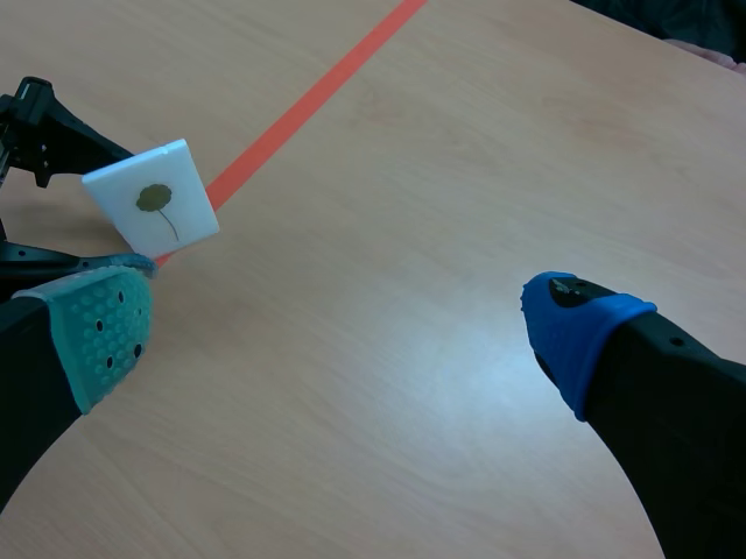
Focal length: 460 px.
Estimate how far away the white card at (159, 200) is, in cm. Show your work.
Physical span ≈ 5.6 cm
Edge pixels: (110, 220), (202, 183)
Span in pixels = sqrt((202 - 110)^2 + (220 - 183)^2) = 99 px
Distance = focal length * physical span / span in pixels = 460 * 5.6 / 99 = 26.0 cm
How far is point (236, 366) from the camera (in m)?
0.29
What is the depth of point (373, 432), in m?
0.28
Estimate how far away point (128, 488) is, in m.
0.25
